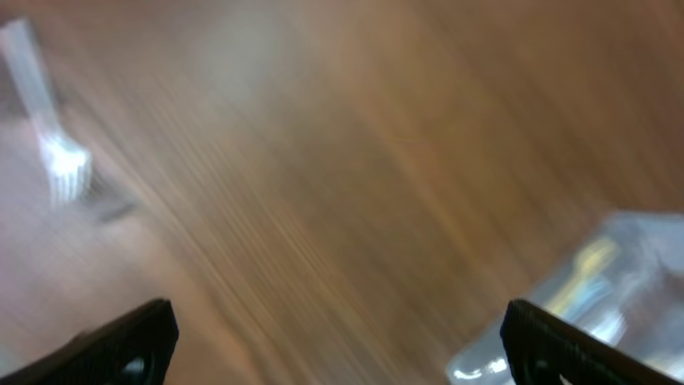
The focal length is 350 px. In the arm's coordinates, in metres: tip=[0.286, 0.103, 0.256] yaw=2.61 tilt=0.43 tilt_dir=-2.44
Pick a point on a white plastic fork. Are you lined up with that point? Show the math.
White plastic fork: at (67, 159)
Where the gripper would land: (302, 212)
Error right in the image ≈ -0.221 m
Error up in the image ≈ 0.051 m
Image right, in the arm's axes = (cos(yaw), sin(yaw)) = (cos(2.61), sin(2.61)) = (-0.862, 0.507)
Image up, in the arm's axes = (-sin(yaw), cos(yaw)) = (-0.507, -0.862)
Move = error right × image right + error up × image up = -0.221 × (-0.862, 0.507) + 0.051 × (-0.507, -0.862) = (0.165, -0.156) m
New position = tip + move = (0.286, 0.103) + (0.165, -0.156) = (0.451, -0.053) m
Length of the move = √(0.165² + (-0.156)²) = 0.227 m
Lined up (within 0.02 m)? 0.227 ≥ 0.02, so no
